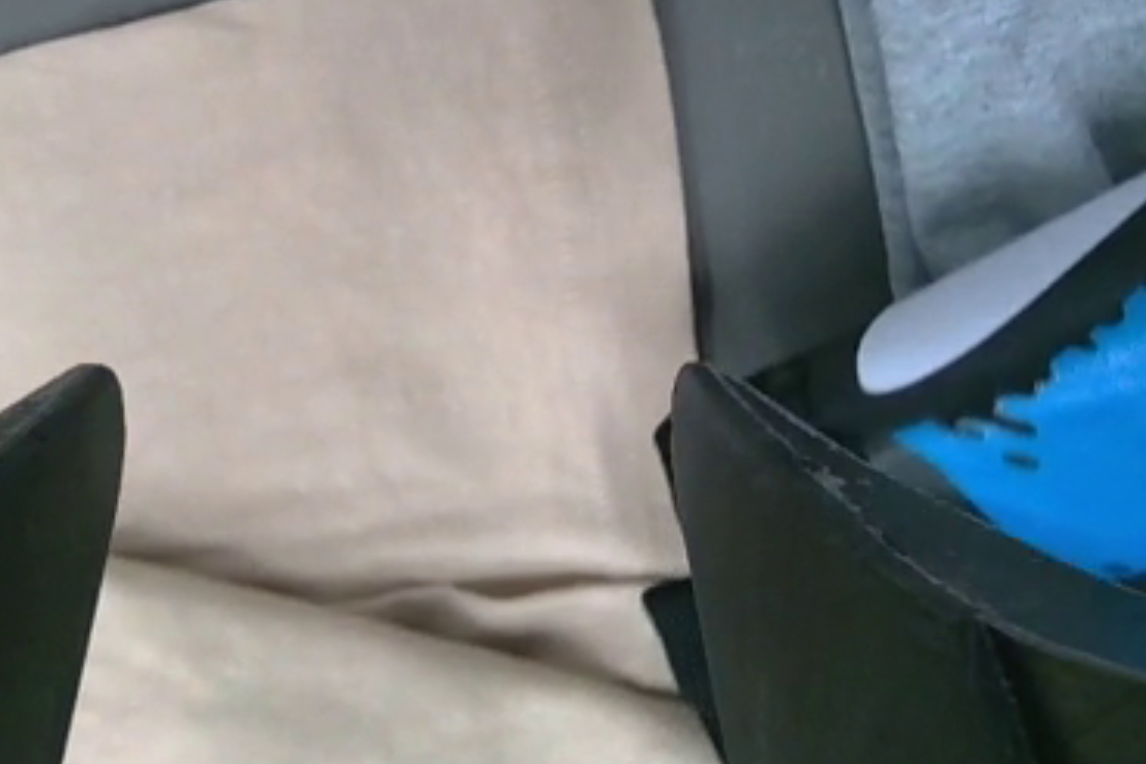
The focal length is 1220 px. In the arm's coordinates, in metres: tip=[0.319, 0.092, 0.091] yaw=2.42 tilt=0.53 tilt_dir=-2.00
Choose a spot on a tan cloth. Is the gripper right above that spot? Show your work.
Tan cloth: pixel (352, 215)
Spot straight below the gripper: (471, 182)
Error right in the image ≈ -0.022 m
Error up in the image ≈ -0.009 m
Image right, in the arm's axes = (cos(yaw), sin(yaw)) = (cos(2.42), sin(2.42)) = (-0.751, 0.661)
Image up, in the arm's axes = (-sin(yaw), cos(yaw)) = (-0.661, -0.751)
Move = error right × image right + error up × image up = -0.022 × (-0.751, 0.661) + (-0.009) × (-0.661, -0.751) = (0.022, -0.008) m
New position = tip + move = (0.319, 0.092) + (0.022, -0.008) = (0.341, 0.084) m
Length of the move = √(0.022² + (-0.008)²) = 0.023 m
Lined up (within 0.02 m)? 0.023 ≥ 0.02, so no
